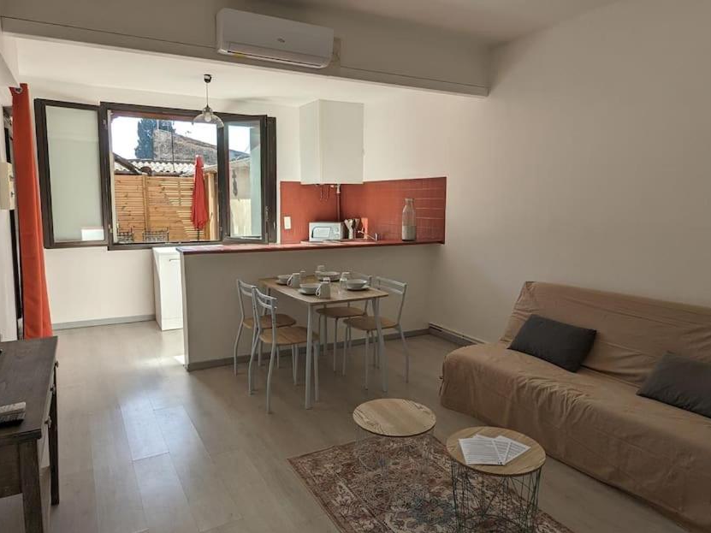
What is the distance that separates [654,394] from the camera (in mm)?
2560

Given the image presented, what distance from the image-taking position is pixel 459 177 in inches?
179

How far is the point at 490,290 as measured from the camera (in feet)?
14.1

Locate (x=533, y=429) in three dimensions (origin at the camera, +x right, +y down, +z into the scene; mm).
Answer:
(988, 909, 2761)

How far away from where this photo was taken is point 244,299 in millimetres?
4033

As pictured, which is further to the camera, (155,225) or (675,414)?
(155,225)

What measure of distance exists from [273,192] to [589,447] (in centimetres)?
459

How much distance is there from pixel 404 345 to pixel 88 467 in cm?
218

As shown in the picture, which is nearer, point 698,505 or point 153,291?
point 698,505

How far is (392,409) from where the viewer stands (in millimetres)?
2383

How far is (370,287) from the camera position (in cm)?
400

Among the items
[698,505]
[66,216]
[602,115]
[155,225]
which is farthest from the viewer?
[155,225]

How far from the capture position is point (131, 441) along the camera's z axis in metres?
2.80

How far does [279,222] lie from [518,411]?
4.06 meters

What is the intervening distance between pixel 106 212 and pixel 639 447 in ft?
17.0

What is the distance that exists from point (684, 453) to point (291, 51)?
295cm

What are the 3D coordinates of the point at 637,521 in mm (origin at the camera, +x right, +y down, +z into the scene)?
(1231, 1113, 2175)

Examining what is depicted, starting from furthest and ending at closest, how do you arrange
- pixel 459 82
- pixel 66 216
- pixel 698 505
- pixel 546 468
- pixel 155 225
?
pixel 155 225 > pixel 66 216 > pixel 459 82 > pixel 546 468 > pixel 698 505

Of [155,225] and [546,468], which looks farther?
[155,225]

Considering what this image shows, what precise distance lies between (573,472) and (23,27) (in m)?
3.66

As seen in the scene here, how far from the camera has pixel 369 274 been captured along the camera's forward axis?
461 centimetres

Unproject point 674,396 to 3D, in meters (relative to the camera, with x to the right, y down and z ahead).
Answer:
(1.58, 0.65, 2.48)

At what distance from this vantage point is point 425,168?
4931 millimetres
